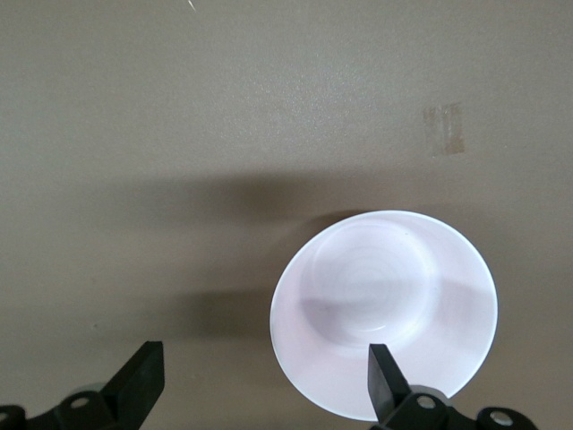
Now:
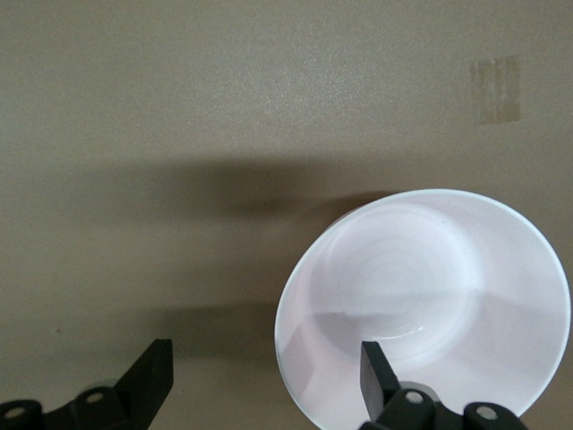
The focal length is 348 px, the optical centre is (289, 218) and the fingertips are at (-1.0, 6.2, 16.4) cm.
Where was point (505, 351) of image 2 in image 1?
[456, 337]
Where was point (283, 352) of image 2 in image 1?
[276, 336]
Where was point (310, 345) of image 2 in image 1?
[299, 333]
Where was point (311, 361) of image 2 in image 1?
[300, 346]
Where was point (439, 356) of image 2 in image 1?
[407, 343]
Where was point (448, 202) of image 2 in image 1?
[409, 220]
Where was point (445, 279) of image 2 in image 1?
[409, 280]
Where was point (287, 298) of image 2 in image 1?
[280, 294]
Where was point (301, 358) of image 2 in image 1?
[292, 344]
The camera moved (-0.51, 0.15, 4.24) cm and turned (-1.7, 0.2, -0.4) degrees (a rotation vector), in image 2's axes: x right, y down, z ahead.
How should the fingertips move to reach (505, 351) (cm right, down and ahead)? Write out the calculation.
Match in image 1: (456, 337)
Lens distortion: small
Corrected for the turn = (456, 337) rotated by (1.7, -0.2, 0.4) degrees = (452, 327)
Disparity in x = 452 - 505 = -53 px
Pixels from centre = 452 - 289 = 163 px
Depth = (focal length × move right - pixels from centre × move ahead) / disparity = (348 × (-0.51) - 163 × 4.24) / (-53) = (-177.48 - 691.12) / (-53) = -868.6 / (-53) = 16.4 cm
Right of the camera = (x - centre x) × depth / focal length = (505 - 289) × 16.4 / 348 = 10.2 cm
Down from the camera = (y - centre y) × depth / focal length = (351 - 218) × 16.4 / 348 = 6.3 cm
Offset = (right, down, depth) - fingertips = (10.2, 6.3, 16.4) - (-1.0, 6.2, 16.4) = (11.2, 0.1, 0.0) cm
Between the fingers? no
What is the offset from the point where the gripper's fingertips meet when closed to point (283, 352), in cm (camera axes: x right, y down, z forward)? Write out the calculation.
Match in image 1: (276, 336)
Lens distortion: small
Corrected for the turn = (276, 336) rotated by (1.7, -0.2, 0.4) degrees = (274, 325)
Disparity in y = 325 - 352 = -27 px
Pixels from centre = 325 - 218 = 107 px
Depth = (focal length × move down - pixels from centre × move ahead) / disparity = (348 × 0.15 - 107 × 4.24) / (-27) = (52.2 - 453.68) / (-27) = -401.48 / (-27) = 14.9 cm
Right of the camera = (x - centre x) × depth / focal length = (283 - 289) × 14.9 / 348 = -0.3 cm
Down from the camera = (y - centre y) × depth / focal length = (352 - 218) × 14.9 / 348 = 5.7 cm
Offset = (right, down, depth) - fingertips = (-0.3, 5.7, 14.9) - (-1.0, 6.2, 16.4) = (0.7, -0.5, -1.5) cm
Between the fingers? yes
